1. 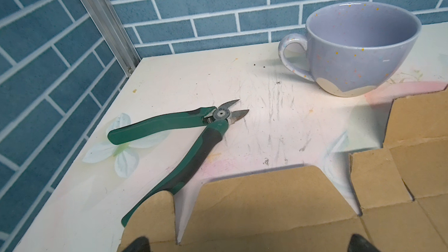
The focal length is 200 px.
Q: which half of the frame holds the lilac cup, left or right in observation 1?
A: right
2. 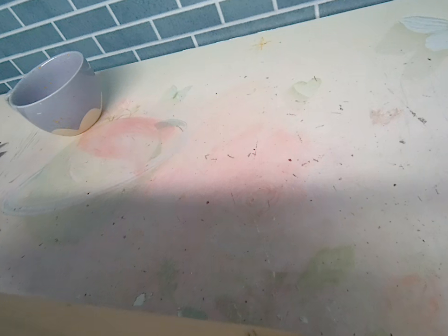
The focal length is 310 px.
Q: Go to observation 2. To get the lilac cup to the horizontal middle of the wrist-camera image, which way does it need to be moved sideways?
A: right
